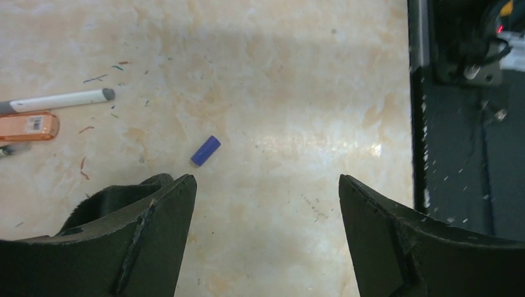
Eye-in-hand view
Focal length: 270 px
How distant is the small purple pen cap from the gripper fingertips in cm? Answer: 12.2cm
